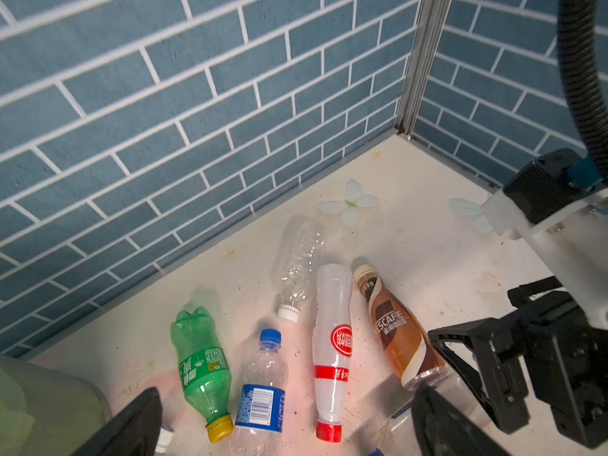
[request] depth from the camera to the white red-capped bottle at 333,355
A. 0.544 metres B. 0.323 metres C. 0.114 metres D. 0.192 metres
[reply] B
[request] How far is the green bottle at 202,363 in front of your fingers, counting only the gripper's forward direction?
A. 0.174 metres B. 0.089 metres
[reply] A
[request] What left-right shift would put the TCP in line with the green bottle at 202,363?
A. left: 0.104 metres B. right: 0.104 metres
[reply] A
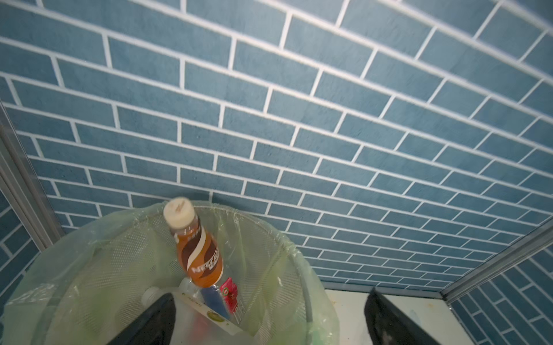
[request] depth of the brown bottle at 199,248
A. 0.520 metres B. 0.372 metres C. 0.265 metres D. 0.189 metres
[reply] C
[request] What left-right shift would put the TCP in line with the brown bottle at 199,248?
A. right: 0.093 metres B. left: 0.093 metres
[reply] B
